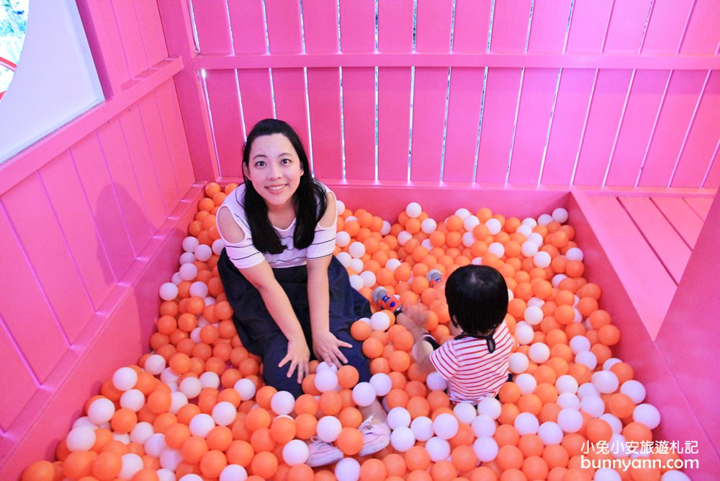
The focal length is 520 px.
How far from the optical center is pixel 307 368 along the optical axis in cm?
183

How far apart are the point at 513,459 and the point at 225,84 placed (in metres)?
2.01

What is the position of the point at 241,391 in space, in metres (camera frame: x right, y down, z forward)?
(-0.41, 0.53, 1.82)

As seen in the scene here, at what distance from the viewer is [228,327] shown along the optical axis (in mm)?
2041

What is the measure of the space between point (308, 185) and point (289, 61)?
0.87 m

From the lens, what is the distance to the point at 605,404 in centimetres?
176

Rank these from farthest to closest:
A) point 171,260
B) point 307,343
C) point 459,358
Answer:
point 171,260
point 307,343
point 459,358

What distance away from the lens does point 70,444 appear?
1.57 m

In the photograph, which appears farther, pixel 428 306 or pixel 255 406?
pixel 428 306

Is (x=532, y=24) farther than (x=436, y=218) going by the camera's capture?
No

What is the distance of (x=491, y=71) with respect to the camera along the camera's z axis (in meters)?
2.38

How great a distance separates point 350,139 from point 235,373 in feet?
4.14

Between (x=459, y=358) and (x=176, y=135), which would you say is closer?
(x=459, y=358)

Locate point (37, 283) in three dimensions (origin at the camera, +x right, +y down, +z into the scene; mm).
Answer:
(-969, 130, 1568)

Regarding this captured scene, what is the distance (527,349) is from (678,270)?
68cm

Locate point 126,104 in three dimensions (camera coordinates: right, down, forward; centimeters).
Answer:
(-88, -51, 197)

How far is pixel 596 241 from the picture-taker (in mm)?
2230

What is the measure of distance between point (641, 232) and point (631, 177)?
0.42 metres

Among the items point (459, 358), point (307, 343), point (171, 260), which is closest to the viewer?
point (459, 358)

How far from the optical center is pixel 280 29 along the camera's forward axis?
2.35m

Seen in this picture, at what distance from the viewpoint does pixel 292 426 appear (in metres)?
1.61

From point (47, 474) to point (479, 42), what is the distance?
225 centimetres

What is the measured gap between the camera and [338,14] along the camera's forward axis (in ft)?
7.56
